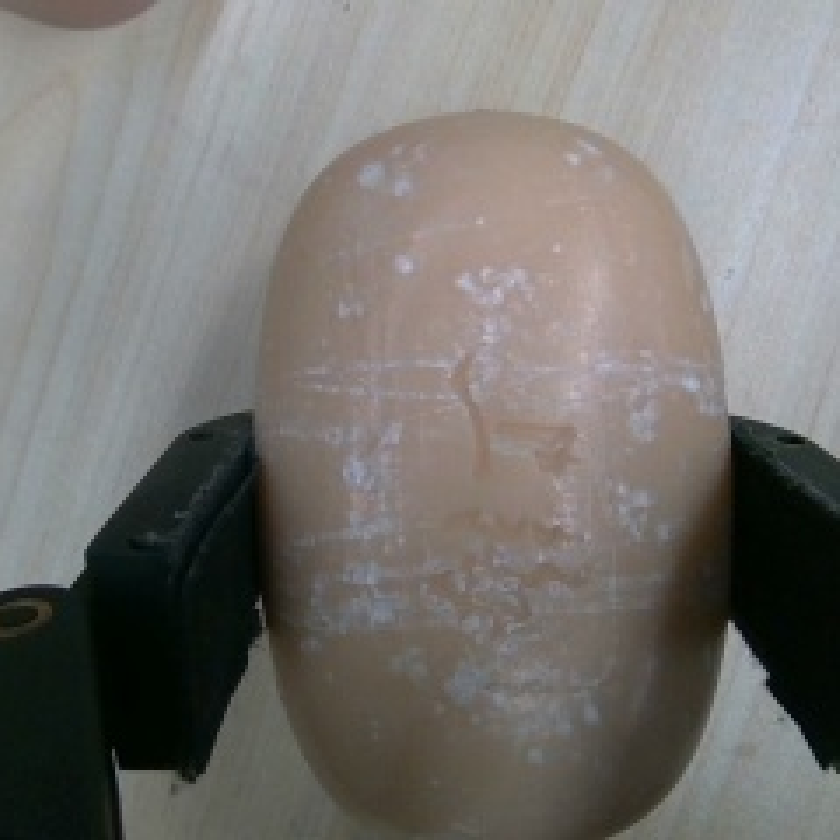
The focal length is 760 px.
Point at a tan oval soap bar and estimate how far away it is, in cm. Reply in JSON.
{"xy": [495, 425], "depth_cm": 7.4}
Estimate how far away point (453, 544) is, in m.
0.073
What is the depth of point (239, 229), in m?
0.139
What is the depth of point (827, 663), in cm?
7.3
